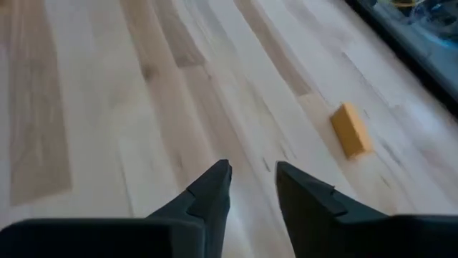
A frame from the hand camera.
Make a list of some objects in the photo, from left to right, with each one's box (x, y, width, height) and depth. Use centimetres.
orange wooden block: [331, 102, 42, 56]; 26.8 cm
black tray: [344, 0, 114, 118]; 35.9 cm

